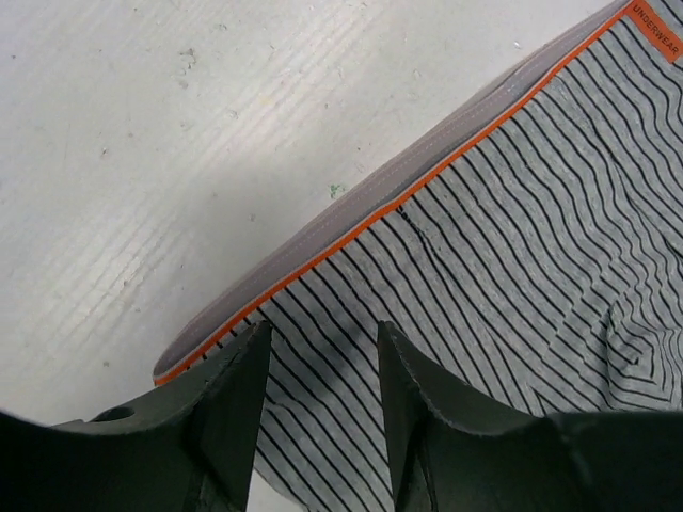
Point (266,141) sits 6 inches from the camera.
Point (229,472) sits 3 inches from the camera.
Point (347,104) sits 6 inches from the camera.
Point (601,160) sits 7 inches from the camera.
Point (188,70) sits 5 inches from the camera.
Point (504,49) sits 6 inches from the camera.
